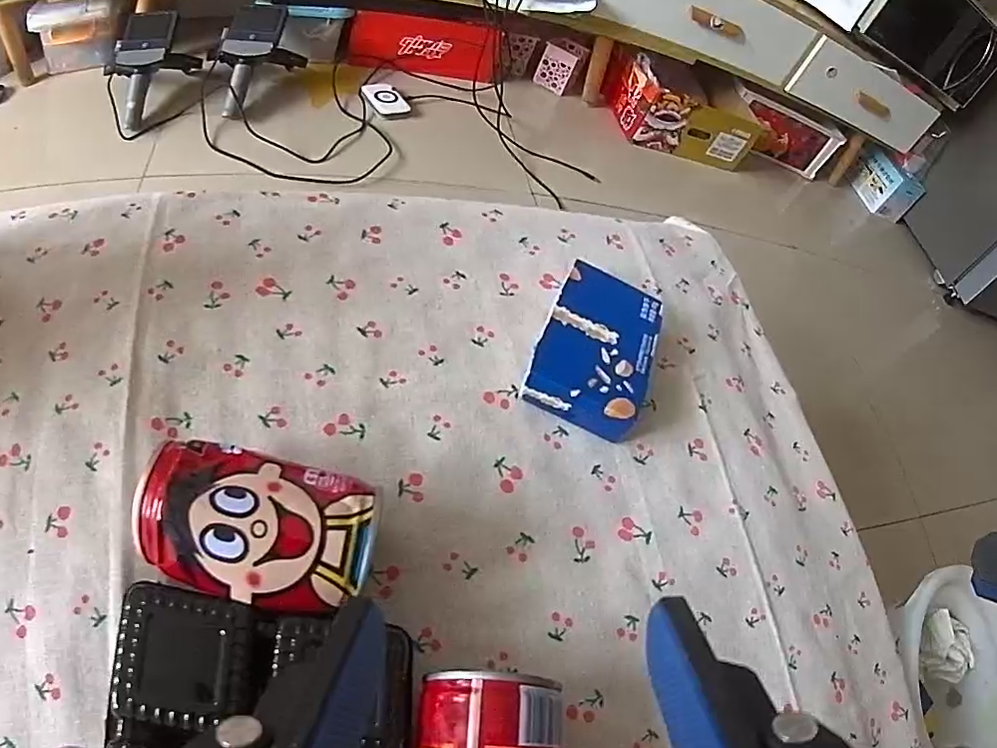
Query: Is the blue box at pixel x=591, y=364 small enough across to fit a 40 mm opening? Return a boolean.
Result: false
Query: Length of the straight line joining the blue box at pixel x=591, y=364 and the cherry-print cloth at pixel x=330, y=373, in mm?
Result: 126 mm
